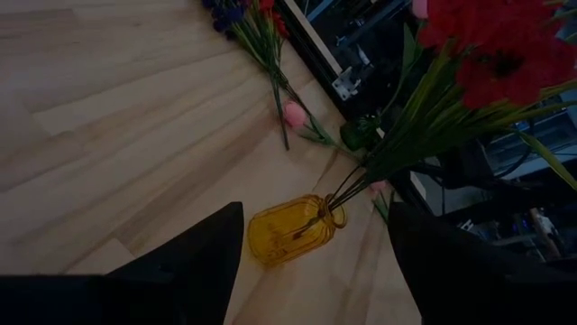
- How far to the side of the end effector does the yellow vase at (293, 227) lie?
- 0.3 inches left.
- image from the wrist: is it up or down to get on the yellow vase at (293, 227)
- Down.
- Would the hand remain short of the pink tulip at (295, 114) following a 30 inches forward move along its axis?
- No.
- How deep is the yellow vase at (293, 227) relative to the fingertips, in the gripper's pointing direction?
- 6.8 inches.
